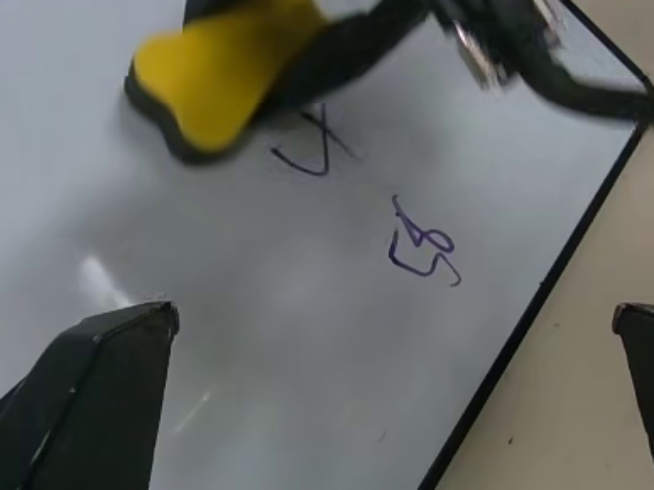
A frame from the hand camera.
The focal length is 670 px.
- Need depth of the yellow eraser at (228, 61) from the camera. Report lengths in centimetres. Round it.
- Looks like 17 cm.
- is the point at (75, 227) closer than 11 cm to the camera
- No
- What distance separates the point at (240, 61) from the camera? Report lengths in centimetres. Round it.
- About 18 cm from the camera.
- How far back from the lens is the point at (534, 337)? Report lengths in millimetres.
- It's roughly 207 mm from the lens.
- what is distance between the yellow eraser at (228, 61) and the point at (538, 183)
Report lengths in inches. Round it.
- Approximately 4 in.
